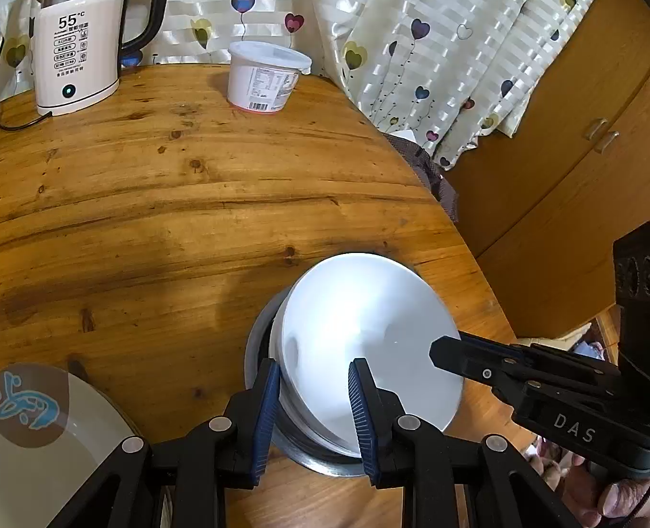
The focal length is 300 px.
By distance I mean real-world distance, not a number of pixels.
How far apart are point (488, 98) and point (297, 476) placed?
99.9 centimetres

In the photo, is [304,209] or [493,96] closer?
[304,209]

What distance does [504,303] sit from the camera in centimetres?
91.5

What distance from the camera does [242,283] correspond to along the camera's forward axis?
21.9cm

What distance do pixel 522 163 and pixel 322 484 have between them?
1.016 meters

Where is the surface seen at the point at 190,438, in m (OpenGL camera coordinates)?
(-0.037, -0.047, -0.064)

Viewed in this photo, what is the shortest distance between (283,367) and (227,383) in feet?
0.257

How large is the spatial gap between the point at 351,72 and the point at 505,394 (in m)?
0.746

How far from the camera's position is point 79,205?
19.4 cm

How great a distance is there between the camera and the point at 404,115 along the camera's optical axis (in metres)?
0.857

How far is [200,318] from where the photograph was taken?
0.190 metres

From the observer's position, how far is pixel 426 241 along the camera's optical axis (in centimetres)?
34.1

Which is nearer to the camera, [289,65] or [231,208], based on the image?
[231,208]

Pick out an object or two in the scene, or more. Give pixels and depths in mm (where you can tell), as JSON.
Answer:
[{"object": "heart-print curtain", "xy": [434, 43]}, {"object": "lidded white tub", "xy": [263, 80], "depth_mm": 326}, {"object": "round wooden table", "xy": [147, 201], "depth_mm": 225}, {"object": "metal bowl", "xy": [257, 354]}, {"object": "electric kettle", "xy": [74, 52]}]

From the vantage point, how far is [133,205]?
217mm

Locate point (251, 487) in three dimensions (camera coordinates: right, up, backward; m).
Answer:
(-0.020, -0.061, -0.061)

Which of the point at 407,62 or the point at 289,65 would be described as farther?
the point at 407,62

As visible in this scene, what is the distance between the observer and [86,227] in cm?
18.7
